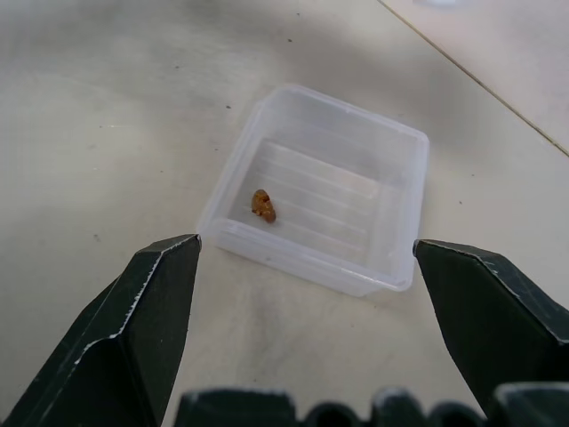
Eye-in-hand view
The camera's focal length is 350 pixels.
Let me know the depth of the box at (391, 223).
0.219 m
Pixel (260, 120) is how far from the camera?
0.232 m
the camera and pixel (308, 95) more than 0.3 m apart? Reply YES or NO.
NO
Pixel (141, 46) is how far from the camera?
0.248 m
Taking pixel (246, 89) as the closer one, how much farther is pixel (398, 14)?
0.080 m
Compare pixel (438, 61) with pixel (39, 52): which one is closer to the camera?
pixel (39, 52)
